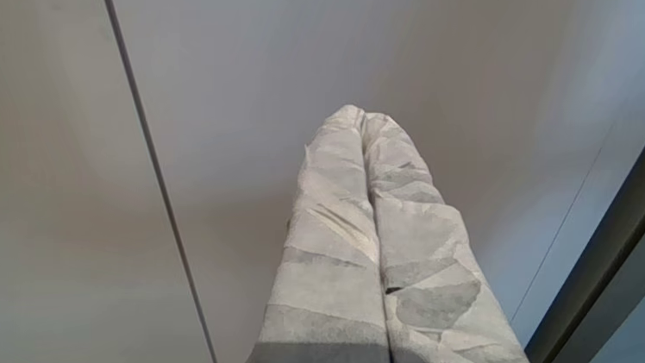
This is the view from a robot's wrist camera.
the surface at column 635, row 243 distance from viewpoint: 76.8 cm
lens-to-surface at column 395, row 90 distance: 46.9 cm
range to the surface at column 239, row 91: 42.1 cm
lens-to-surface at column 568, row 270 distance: 85.6 cm
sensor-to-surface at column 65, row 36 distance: 34.8 cm
